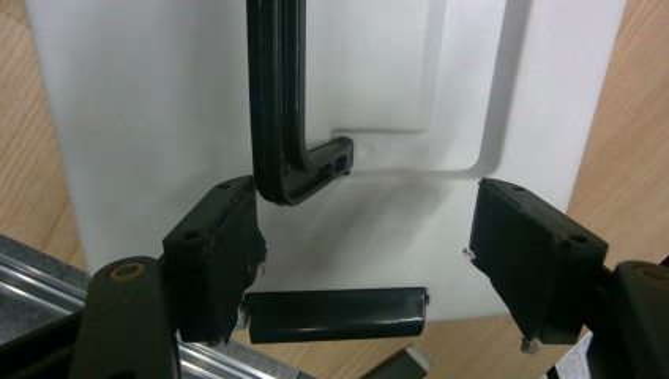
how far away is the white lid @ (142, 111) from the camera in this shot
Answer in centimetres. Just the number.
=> 10.9
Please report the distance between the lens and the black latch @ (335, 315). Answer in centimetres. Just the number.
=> 13.4
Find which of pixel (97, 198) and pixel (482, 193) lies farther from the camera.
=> pixel (97, 198)
